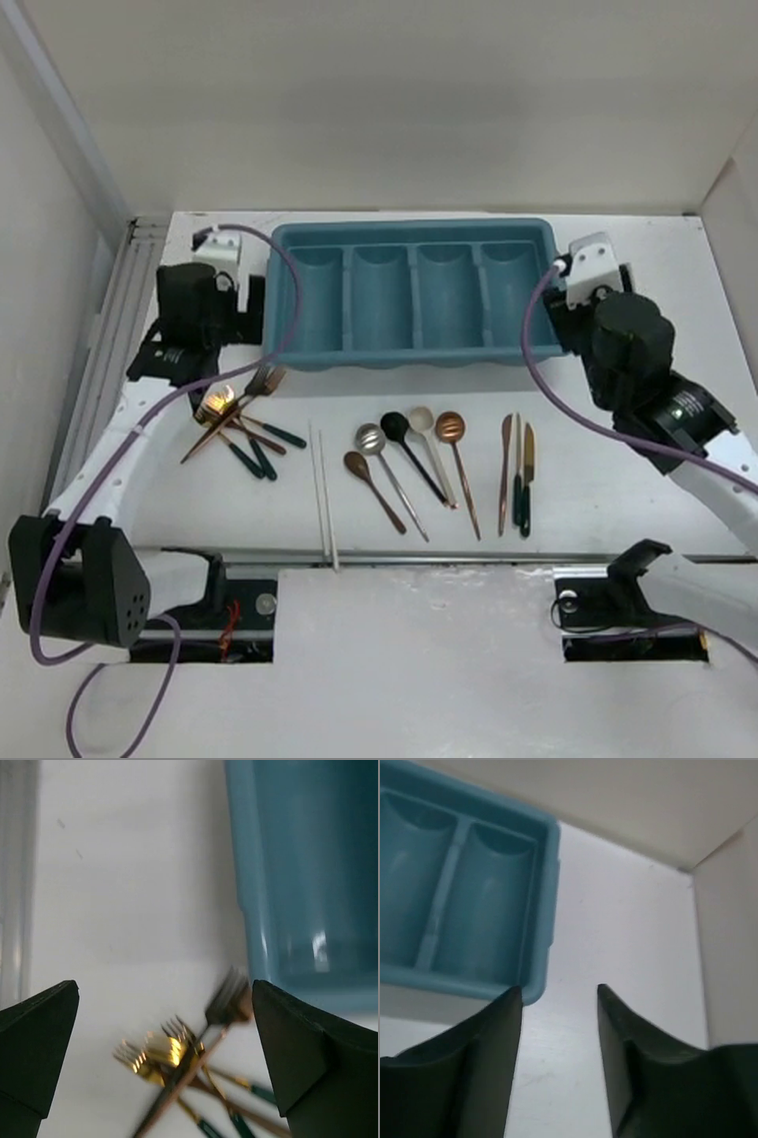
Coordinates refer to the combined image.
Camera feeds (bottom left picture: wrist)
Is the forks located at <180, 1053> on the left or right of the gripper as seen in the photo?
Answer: Right.
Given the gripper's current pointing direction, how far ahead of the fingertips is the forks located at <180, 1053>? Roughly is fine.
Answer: 4 cm.
